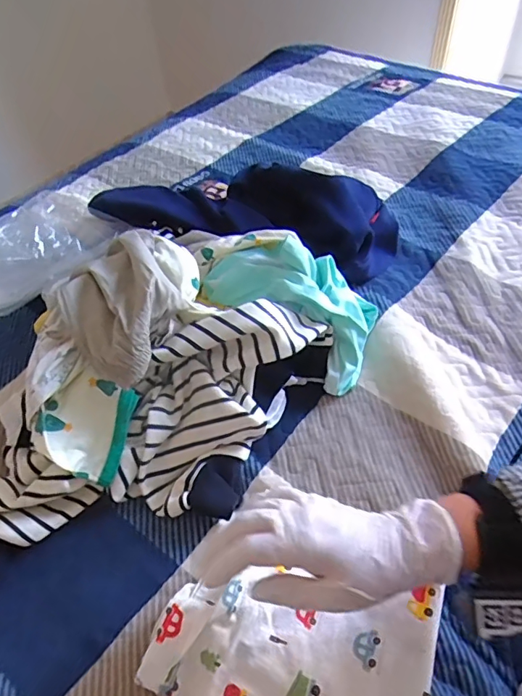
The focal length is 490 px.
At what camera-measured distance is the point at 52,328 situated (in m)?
0.513

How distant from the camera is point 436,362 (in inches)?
23.15

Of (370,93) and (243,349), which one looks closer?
(243,349)

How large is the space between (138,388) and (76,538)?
6.27 inches

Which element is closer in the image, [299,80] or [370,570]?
[370,570]

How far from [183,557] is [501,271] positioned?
0.566 meters

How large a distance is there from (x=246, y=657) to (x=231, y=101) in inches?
41.48

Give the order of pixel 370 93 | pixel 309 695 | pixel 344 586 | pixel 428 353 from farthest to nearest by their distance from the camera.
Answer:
1. pixel 370 93
2. pixel 428 353
3. pixel 309 695
4. pixel 344 586

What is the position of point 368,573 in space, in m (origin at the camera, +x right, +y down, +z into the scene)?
(0.073, 0.153, 0.333)

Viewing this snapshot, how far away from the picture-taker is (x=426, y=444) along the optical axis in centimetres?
52.8

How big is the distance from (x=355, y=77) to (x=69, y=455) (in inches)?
41.03

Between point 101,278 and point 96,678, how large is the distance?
36.3cm

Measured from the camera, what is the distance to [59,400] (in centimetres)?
48.8

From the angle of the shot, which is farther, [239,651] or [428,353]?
[428,353]

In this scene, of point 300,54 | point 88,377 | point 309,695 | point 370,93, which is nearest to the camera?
point 309,695

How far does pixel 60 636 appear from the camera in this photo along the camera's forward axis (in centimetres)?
42.8

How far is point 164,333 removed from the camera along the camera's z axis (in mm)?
527

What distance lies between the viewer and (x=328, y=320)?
54.7 cm

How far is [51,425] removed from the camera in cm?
48.0

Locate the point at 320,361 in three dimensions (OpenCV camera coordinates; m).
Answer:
(0.070, 0.016, 0.575)

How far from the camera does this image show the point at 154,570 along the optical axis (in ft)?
1.512

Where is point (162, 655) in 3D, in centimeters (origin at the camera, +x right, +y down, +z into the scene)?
(-7.8, 24.4, 38.8)

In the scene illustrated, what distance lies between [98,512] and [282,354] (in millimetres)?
250
